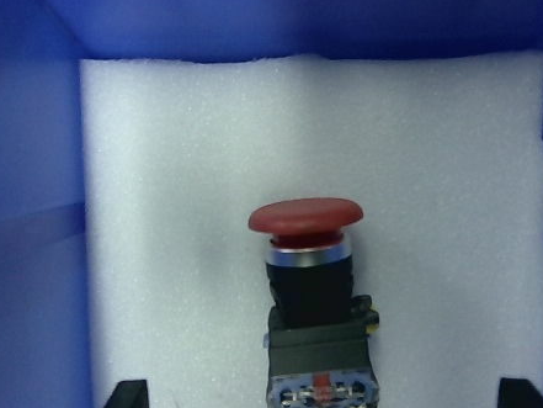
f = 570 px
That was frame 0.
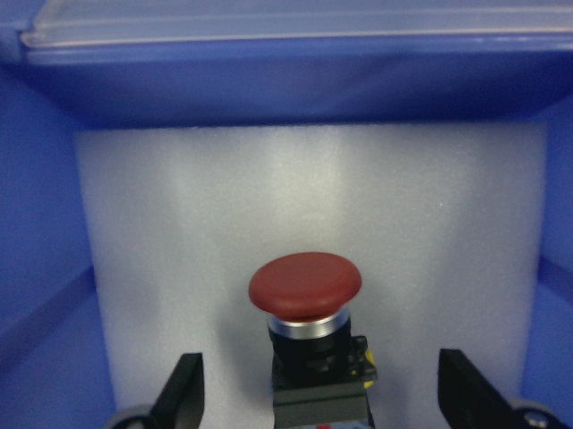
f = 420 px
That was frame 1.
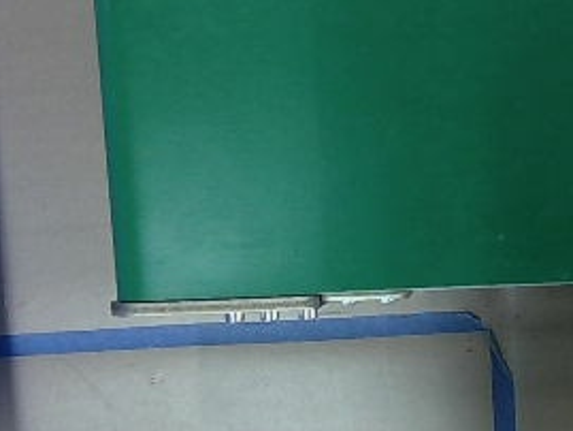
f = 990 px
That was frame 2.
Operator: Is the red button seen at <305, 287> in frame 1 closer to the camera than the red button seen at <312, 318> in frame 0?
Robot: yes
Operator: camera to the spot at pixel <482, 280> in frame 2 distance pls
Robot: 14.4 in
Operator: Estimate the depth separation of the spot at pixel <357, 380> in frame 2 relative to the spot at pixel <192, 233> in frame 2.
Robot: 2.3 in
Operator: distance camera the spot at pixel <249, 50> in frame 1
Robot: 4.4 in
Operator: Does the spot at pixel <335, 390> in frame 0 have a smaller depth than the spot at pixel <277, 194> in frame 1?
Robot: no
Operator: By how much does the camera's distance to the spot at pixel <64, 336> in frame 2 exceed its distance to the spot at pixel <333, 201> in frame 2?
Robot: 3.5 in
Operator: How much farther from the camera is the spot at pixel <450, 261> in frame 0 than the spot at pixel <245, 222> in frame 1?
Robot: 2.1 in
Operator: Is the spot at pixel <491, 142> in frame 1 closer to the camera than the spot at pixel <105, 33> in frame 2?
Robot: yes
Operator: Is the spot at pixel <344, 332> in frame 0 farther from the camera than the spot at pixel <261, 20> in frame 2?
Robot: no
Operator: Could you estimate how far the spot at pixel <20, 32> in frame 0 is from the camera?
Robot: 6.8 in
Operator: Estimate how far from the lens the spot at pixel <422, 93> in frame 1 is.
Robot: 5.3 in
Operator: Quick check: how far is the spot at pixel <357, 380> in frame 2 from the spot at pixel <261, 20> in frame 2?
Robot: 6.5 in
